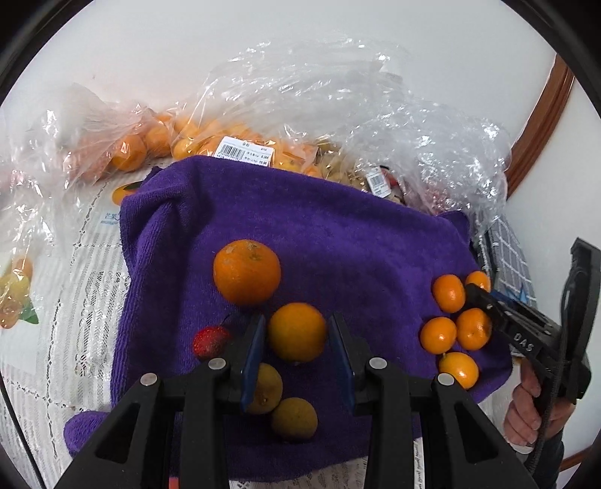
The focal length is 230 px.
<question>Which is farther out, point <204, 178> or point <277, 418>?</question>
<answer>Of point <204, 178> and point <277, 418>, the camera is farther from point <204, 178>.</answer>
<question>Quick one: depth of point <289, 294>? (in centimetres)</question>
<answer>As far as I can tell, point <289, 294> is 15.8 centimetres from the camera.</answer>
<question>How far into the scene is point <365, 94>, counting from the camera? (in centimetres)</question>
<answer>Point <365, 94> lies at roughly 23.3 centimetres from the camera.</answer>
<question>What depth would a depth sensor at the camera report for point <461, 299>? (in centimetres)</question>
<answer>The estimated depth of point <461, 299> from the camera is 18.4 centimetres.</answer>
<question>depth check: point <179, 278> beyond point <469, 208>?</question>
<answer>No</answer>
